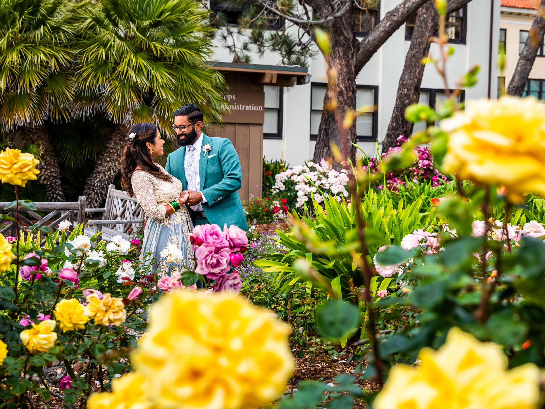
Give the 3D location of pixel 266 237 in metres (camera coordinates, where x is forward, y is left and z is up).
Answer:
(7.03, 0.08, -0.43)

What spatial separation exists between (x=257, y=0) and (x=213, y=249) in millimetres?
9270

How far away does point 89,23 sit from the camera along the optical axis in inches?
333

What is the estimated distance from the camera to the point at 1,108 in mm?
8121

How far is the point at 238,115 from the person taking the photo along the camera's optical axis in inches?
429

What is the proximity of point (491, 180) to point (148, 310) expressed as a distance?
203 centimetres

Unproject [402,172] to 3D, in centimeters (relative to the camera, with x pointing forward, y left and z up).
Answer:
(816, -200, 49)

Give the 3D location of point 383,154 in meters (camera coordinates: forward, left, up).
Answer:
(10.29, -2.16, 0.97)

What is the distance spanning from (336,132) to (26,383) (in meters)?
9.03

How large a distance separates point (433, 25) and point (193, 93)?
5713mm

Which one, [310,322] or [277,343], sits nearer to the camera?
[277,343]

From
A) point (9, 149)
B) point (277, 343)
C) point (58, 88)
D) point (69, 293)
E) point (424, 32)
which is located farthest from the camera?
point (424, 32)

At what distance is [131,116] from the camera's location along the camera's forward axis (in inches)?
324

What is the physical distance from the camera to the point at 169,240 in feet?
12.8

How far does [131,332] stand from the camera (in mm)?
3398

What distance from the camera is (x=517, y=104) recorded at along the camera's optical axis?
579 millimetres

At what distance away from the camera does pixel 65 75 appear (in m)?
8.37

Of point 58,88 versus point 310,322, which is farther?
point 58,88

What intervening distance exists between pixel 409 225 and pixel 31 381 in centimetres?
282

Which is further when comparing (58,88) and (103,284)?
(58,88)

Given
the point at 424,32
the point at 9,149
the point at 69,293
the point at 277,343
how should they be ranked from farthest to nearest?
the point at 424,32, the point at 69,293, the point at 9,149, the point at 277,343

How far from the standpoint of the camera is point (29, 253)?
7.70ft

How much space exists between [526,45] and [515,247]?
1196 cm
